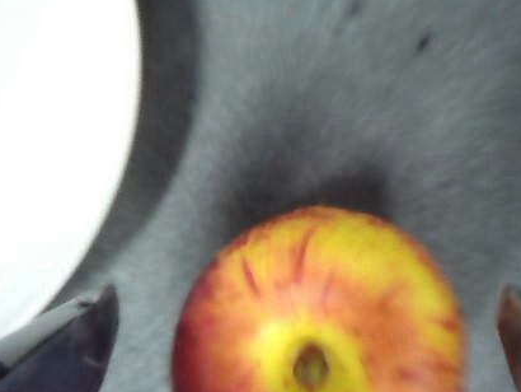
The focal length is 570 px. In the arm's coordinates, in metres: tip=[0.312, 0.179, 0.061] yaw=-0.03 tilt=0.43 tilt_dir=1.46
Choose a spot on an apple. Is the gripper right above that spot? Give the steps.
Apple: at (320, 350)
Where the gripper would land: (310, 300)
Error right in the image ≈ 0.001 m
Error up in the image ≈ -0.008 m
Image right, in the arm's axes = (cos(yaw), sin(yaw)) = (cos(-0.03), sin(-0.03)) = (1.000, -0.030)
Image up, in the arm's axes = (-sin(yaw), cos(yaw)) = (0.030, 1.000)
Move = error right * image right + error up * image up = 0.001 * (1.000, -0.030) + (-0.008) * (0.030, 1.000) = (0.001, -0.008) m
Target = tip + move = (0.312, 0.179) + (0.001, -0.008) = (0.313, 0.171) m
Distance to move = sqrt(0.001^2 + (-0.008)^2) = 0.008 m
Lined up (within 0.02 m)? 0.008 < 0.02, so yes
